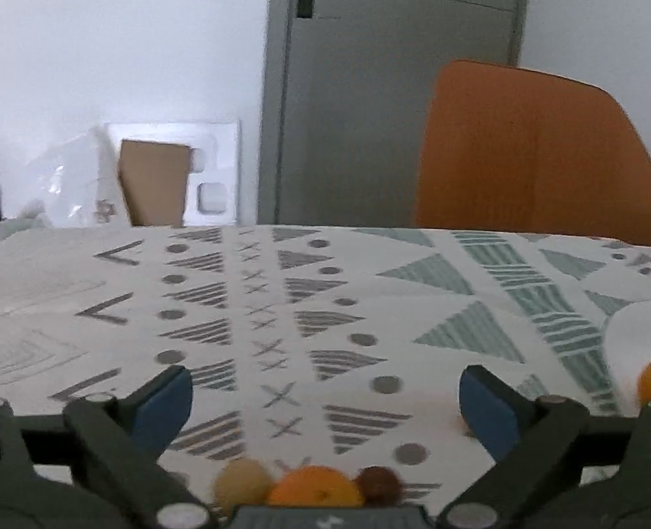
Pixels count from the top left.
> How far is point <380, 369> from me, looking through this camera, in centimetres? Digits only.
30.0
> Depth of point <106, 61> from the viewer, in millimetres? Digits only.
1405
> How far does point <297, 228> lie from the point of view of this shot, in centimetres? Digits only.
47.2
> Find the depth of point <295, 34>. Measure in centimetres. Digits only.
145.5
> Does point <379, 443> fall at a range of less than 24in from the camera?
yes
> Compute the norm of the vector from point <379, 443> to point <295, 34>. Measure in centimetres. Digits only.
146.3
